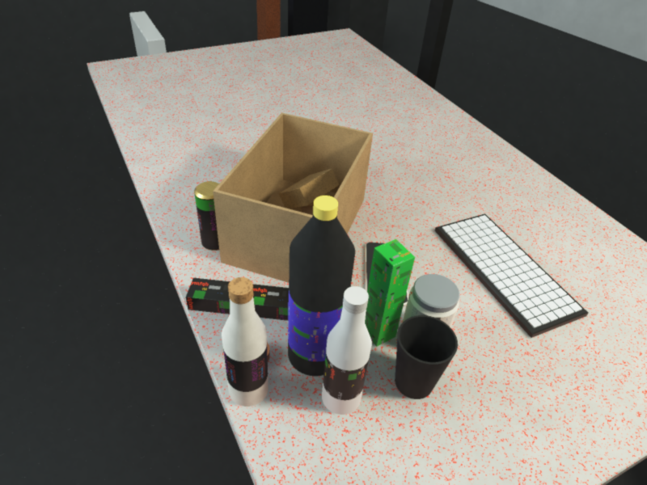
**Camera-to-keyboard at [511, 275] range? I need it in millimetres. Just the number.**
976

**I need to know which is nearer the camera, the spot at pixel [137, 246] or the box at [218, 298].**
box at [218, 298]

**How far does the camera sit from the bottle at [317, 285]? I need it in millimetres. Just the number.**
667

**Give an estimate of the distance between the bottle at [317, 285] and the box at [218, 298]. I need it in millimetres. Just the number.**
266

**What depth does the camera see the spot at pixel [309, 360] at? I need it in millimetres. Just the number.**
780

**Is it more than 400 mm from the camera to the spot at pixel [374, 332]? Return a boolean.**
true

